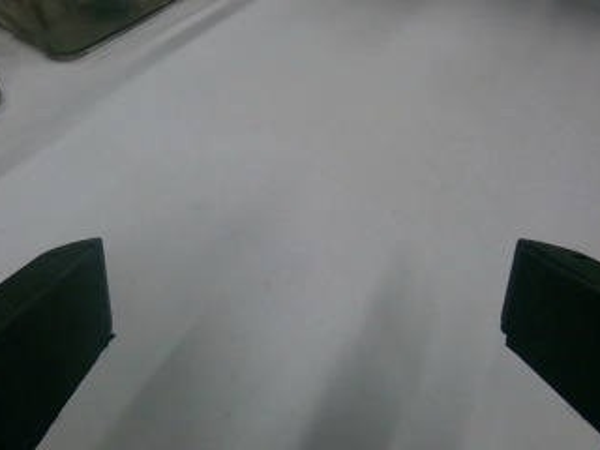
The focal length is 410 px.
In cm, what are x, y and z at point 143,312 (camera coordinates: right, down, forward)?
(-4.7, 2.6, 11.8)

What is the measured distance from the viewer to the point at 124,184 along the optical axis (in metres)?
0.145

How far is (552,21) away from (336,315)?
0.284 metres

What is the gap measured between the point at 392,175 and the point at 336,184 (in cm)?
2.6

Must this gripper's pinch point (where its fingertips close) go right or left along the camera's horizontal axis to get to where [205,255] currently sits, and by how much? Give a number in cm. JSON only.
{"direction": "left", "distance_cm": 3.3}

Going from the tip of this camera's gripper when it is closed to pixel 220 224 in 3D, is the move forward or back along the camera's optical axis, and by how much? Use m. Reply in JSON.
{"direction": "forward", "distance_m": 0.029}

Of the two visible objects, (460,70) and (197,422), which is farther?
(460,70)

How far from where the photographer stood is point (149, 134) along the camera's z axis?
0.162 meters

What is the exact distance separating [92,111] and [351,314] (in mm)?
133

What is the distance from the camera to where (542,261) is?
75 mm

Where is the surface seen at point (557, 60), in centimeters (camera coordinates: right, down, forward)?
(15.6, -10.0, 25.9)

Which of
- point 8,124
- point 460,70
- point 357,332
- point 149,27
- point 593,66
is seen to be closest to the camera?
point 357,332

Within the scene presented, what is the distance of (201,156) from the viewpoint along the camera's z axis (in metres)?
0.160

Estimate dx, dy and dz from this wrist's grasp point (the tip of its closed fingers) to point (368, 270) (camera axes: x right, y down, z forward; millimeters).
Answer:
(22, 9, 29)

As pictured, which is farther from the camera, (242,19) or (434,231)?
(242,19)

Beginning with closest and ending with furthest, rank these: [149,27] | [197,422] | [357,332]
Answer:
[197,422], [357,332], [149,27]

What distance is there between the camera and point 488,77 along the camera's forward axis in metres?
0.234

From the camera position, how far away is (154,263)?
0.421 ft

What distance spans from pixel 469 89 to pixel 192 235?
0.170m

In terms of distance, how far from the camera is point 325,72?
21.0cm

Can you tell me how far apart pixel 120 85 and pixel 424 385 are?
0.558 ft

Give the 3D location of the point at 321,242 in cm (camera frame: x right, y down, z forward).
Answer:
(0.7, 0.6, 14.6)

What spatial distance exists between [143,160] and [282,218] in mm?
59

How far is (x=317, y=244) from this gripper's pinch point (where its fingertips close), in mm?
32

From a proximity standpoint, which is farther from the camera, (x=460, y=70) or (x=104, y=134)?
(x=460, y=70)

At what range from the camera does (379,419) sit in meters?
0.114

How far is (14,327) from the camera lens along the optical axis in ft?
0.186
